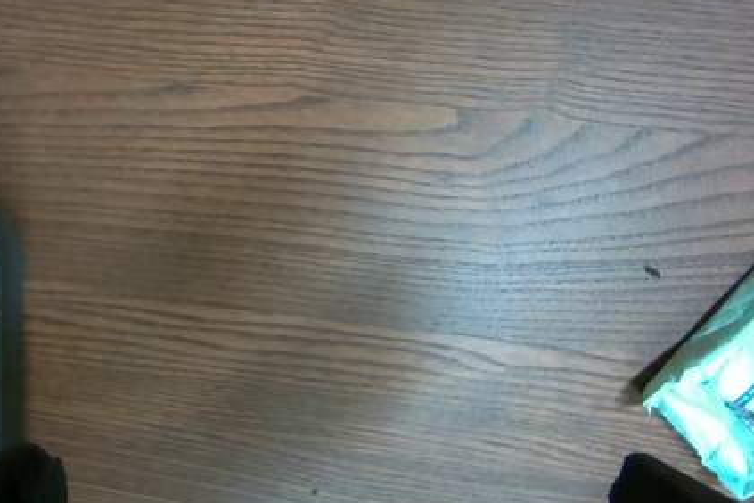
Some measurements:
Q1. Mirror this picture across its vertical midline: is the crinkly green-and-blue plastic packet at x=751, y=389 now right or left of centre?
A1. Left

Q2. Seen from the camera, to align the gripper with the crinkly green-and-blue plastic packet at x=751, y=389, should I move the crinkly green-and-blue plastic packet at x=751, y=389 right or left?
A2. Left

